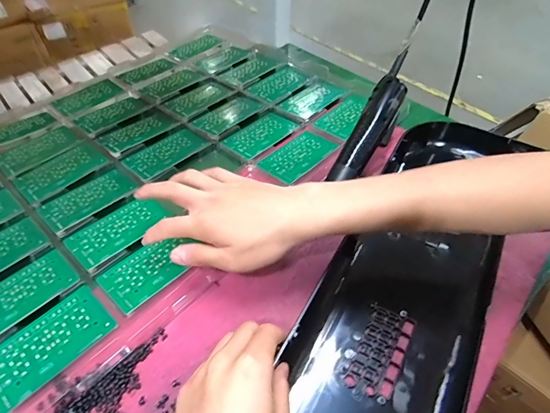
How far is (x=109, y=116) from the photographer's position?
0.557 metres

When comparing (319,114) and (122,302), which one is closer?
(122,302)

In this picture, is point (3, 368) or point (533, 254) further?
point (533, 254)

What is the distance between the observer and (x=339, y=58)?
7.179 feet

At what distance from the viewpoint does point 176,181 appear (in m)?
0.349

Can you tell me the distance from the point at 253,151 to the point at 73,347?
30.6 centimetres

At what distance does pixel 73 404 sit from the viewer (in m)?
0.300

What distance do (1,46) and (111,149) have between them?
74.29 inches

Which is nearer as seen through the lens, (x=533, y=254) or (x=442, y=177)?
(x=442, y=177)

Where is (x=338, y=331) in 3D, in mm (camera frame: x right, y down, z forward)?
(59, 116, 345)

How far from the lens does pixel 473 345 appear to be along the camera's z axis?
33.5cm

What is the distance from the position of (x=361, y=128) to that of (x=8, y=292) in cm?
42.0

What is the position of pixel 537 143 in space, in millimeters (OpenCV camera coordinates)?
(389, -94, 564)

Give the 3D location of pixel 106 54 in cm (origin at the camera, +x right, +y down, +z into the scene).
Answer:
(-88.7, -80.1, 190.7)

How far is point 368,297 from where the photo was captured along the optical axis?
454 millimetres

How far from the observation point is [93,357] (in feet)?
1.061

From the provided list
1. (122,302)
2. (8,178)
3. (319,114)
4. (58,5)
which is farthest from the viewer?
(58,5)

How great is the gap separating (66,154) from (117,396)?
13.12 inches

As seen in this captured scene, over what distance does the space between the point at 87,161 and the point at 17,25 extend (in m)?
1.862

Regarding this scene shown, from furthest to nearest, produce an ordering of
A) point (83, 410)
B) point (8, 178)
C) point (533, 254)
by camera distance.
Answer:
point (8, 178)
point (533, 254)
point (83, 410)

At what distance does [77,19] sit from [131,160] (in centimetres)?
195.0

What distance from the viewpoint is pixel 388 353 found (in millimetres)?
335

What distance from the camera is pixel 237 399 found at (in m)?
0.230
